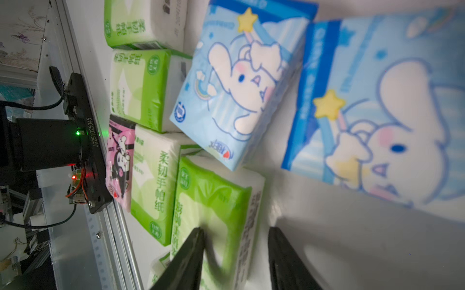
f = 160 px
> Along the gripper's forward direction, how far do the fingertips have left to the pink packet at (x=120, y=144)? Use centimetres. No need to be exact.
6
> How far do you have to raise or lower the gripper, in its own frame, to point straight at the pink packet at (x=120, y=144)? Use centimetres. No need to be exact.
up by 3
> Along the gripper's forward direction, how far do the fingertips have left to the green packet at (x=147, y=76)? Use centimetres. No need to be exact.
5
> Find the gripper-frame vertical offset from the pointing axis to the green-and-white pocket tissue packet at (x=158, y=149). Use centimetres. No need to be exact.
up by 4
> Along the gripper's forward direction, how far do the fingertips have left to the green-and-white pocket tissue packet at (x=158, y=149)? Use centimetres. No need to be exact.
3
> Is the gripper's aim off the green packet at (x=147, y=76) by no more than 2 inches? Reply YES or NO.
NO
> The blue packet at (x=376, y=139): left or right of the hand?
right
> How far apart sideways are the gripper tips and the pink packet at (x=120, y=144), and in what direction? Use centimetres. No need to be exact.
left by 10
